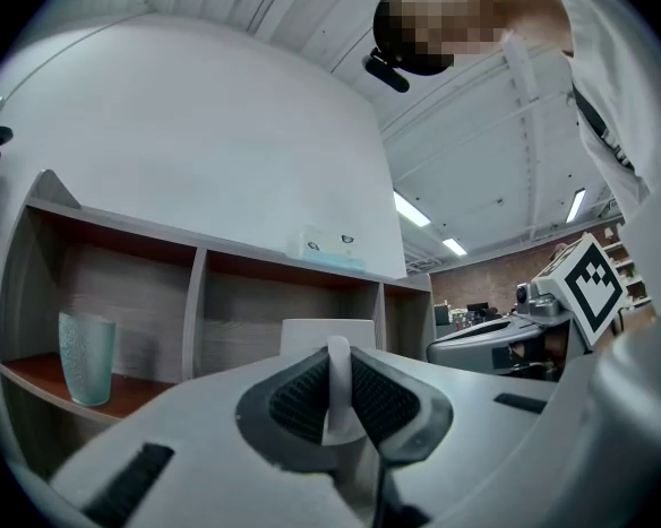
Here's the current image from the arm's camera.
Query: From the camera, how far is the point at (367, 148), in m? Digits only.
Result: 0.745
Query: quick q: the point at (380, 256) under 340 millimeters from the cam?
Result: No.
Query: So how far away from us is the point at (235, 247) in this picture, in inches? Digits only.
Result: 7.8
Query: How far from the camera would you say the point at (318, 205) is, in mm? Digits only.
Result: 461
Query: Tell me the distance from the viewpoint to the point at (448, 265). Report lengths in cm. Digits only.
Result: 427.7
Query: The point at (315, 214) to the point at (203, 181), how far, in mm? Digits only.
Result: 276
